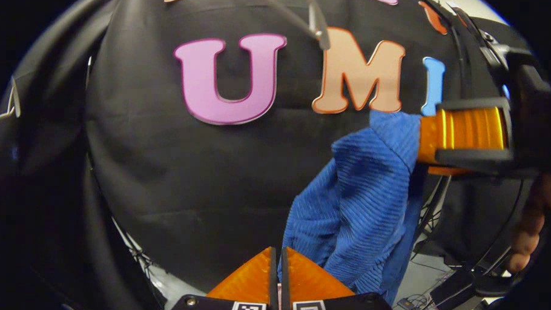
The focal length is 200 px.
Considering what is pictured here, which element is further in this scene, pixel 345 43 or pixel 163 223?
pixel 163 223

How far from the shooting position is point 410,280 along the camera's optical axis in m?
0.763

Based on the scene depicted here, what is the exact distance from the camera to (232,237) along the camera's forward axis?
59.9 cm

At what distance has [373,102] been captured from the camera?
506 mm

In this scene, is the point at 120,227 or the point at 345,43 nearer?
the point at 345,43

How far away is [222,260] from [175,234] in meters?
0.220

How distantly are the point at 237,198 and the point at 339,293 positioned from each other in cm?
52.2

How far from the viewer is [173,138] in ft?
1.561

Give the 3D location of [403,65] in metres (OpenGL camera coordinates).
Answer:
(0.438, 0.359, -0.493)

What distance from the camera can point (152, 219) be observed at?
51.5 centimetres

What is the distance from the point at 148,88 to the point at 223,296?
1.824 feet

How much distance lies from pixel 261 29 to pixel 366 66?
0.312 meters

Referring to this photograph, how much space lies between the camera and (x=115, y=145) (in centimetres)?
42.4

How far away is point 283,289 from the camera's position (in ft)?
0.238

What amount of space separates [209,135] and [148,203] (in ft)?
1.053

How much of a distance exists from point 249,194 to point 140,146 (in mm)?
365

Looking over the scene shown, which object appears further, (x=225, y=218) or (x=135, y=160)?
(x=225, y=218)

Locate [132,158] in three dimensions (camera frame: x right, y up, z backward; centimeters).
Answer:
(-41.7, -0.4, -45.3)

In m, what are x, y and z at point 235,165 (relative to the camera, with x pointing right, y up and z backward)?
(-0.112, -0.033, -0.535)

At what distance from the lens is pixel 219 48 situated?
16.54 inches

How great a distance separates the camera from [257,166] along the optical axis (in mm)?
550
